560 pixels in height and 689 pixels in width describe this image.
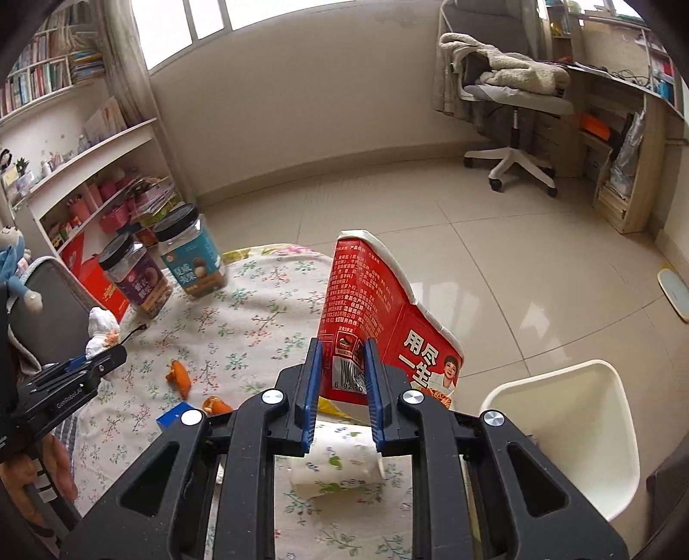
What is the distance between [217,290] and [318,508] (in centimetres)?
40.1

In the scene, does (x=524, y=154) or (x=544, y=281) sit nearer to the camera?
(x=544, y=281)

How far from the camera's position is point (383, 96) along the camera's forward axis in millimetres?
1212

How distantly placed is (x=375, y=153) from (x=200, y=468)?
5.337 ft

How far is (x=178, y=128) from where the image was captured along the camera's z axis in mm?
1184

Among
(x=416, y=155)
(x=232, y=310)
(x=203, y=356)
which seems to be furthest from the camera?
(x=416, y=155)

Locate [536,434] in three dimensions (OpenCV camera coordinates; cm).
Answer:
(28.4, 22.6, 26.7)

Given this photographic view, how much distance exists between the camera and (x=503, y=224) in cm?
87.2

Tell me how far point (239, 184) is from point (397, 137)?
3.341 ft

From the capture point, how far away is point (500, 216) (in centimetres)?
90.6

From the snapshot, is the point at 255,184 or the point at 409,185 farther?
the point at 255,184

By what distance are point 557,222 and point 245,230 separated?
141.3 cm

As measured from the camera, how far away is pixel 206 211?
1530 mm

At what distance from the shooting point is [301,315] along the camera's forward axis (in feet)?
1.246

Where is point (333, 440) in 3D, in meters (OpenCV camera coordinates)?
(-0.010, 0.137, 0.200)

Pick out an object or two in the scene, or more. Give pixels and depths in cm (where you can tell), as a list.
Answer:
- crushed red noodle cup (366, 297): 12.6 cm
- white plastic shell (581, 431)
- tipped floral paper cup (340, 468): 18.3 cm

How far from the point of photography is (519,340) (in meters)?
0.540

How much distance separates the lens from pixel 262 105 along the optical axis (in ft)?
3.965
